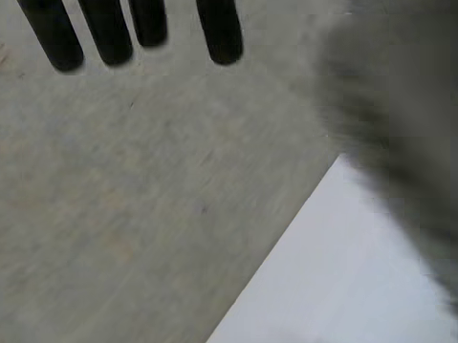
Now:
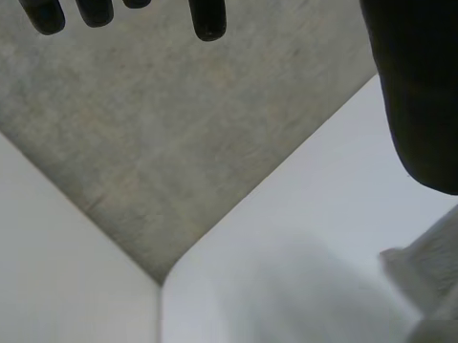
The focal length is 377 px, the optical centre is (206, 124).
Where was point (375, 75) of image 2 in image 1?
[289, 224]
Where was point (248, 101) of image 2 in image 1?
[156, 274]
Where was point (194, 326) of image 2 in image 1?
out of view
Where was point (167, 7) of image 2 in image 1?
[56, 176]
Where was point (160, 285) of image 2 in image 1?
out of view
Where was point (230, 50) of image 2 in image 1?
[132, 217]
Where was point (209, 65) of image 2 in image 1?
[108, 237]
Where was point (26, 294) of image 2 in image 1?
out of view
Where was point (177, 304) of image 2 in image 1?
out of view
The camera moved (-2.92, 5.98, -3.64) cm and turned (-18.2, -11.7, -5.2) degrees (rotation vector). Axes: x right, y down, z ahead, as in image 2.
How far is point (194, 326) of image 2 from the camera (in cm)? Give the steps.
In image 1: out of view, so can't triangulate
Estimated depth ≈ 37.6 cm
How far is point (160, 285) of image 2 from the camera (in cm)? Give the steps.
In image 1: out of view, so can't triangulate
Estimated depth ≈ 50.6 cm
